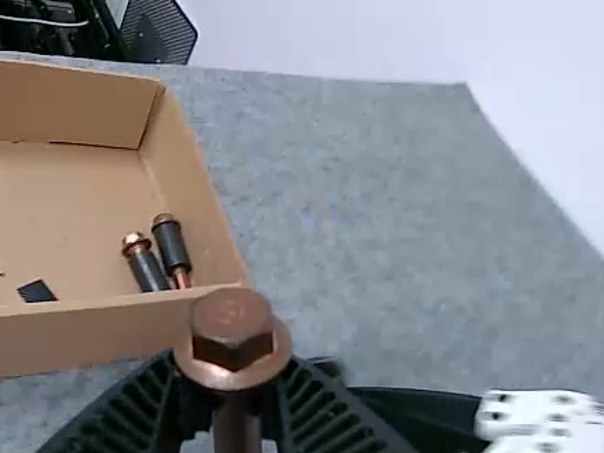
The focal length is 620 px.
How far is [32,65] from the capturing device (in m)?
0.364

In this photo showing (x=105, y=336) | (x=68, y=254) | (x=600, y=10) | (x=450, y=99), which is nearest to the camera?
(x=105, y=336)

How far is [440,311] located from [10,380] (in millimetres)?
311

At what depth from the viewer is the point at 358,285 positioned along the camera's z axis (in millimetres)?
476

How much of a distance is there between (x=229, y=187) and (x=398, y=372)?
0.192 m

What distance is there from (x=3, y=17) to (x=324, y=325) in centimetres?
130.6

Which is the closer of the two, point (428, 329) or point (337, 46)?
point (428, 329)

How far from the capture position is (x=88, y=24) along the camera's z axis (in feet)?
4.298

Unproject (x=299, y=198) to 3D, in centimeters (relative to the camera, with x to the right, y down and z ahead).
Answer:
(-0.2, -2.3, 52.1)

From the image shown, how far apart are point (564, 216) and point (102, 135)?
0.452m

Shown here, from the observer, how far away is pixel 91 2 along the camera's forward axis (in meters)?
1.290

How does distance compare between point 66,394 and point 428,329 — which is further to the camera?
point 428,329

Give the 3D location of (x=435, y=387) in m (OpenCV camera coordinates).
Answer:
(0.091, 0.111, 0.435)

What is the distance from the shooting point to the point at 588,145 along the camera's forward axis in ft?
2.049

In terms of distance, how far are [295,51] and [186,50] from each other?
0.934ft

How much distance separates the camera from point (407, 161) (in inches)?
24.12

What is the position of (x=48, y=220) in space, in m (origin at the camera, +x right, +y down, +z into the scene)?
(-0.163, -0.004, 0.393)

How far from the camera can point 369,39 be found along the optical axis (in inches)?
31.20

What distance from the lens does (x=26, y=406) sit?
1.039 feet

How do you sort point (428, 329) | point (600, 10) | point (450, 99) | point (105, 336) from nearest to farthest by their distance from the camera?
point (105, 336), point (428, 329), point (600, 10), point (450, 99)

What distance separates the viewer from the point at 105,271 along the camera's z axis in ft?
1.260

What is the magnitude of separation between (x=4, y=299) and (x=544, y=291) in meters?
0.426

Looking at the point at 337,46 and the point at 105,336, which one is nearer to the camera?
the point at 105,336
